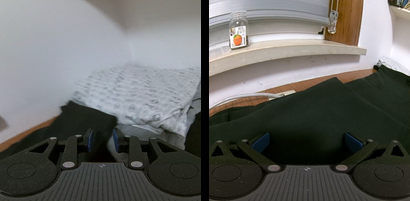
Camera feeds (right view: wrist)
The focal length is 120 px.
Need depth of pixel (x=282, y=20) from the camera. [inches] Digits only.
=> 10.3
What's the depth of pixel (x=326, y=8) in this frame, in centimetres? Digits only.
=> 30.7
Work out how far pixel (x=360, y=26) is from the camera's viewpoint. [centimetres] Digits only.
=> 33.4
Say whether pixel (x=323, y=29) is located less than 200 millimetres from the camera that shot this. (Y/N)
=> N
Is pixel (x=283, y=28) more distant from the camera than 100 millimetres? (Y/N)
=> Y
